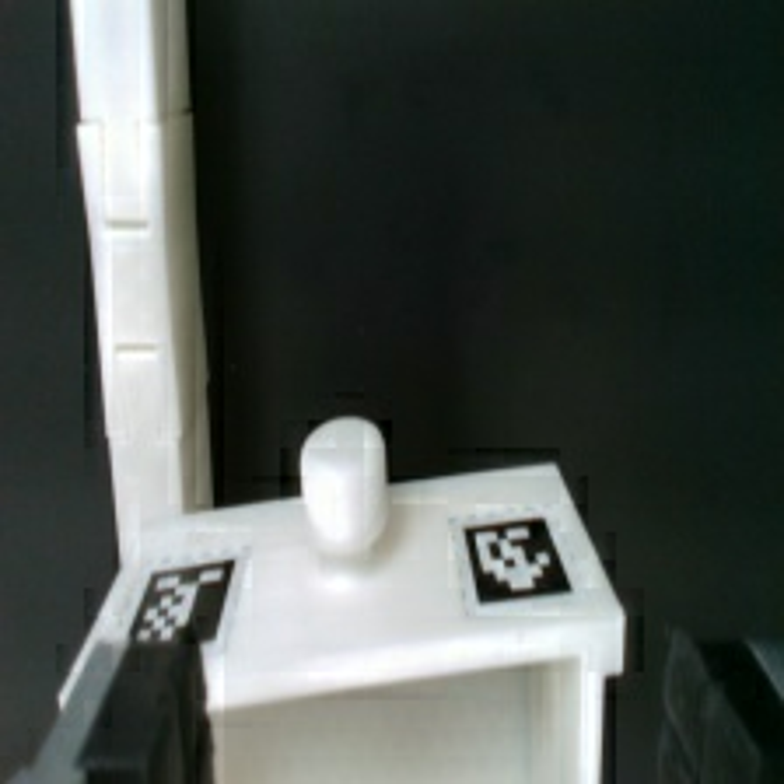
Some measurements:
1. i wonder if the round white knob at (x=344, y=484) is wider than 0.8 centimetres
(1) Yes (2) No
(1)
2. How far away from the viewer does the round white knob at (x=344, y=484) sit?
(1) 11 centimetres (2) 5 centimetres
(1)
